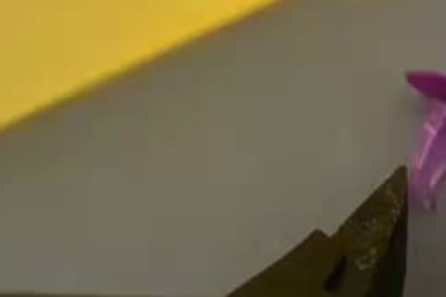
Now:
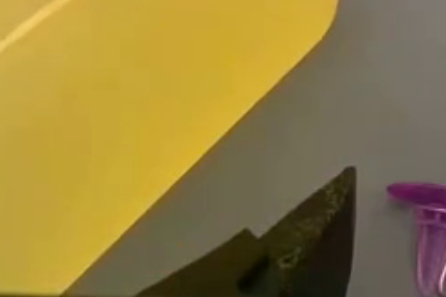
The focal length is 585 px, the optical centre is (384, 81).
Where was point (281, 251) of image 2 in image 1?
on the gripper
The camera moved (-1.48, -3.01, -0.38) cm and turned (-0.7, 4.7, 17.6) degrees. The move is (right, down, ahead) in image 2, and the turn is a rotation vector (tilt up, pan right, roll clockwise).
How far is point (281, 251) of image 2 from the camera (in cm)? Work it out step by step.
Same point in image 1: it moves with the camera, so can't triangulate
Estimated depth ≈ 6.8 cm
